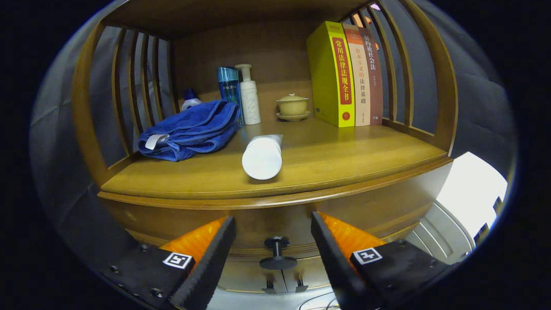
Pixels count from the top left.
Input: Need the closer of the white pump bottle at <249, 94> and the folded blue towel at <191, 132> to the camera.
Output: the folded blue towel
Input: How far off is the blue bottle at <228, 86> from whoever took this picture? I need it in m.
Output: 0.365 m
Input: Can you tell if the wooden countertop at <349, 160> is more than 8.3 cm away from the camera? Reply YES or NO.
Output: YES
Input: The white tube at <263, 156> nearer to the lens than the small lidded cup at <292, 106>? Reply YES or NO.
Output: YES
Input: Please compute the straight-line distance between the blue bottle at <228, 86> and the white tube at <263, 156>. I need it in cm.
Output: 30.5 cm
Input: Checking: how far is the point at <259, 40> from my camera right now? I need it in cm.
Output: 37.0 cm
